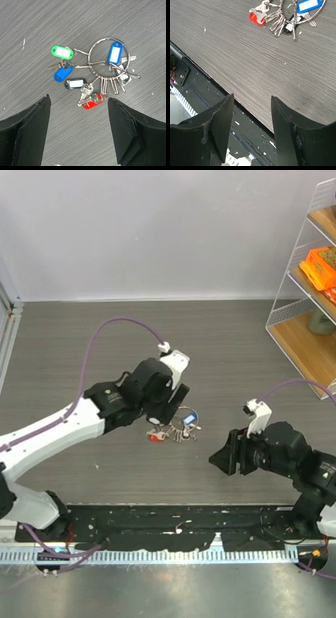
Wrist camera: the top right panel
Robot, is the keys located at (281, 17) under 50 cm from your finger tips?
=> Yes.
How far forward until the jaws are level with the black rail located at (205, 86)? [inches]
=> Approximately 6.0 in.
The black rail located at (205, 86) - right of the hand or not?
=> No.
